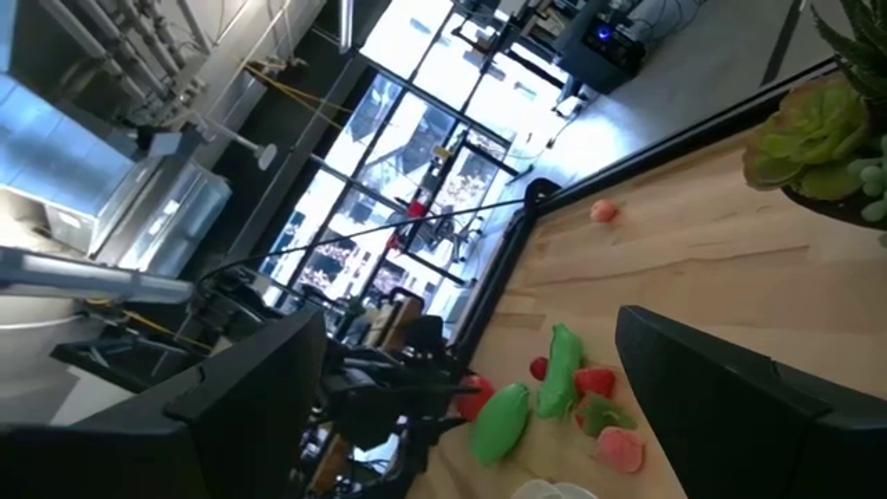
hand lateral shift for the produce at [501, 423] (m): right by 0.051
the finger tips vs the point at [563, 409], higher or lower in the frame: higher
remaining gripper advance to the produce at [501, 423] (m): 0.282
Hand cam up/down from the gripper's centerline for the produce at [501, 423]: down
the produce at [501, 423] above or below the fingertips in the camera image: below
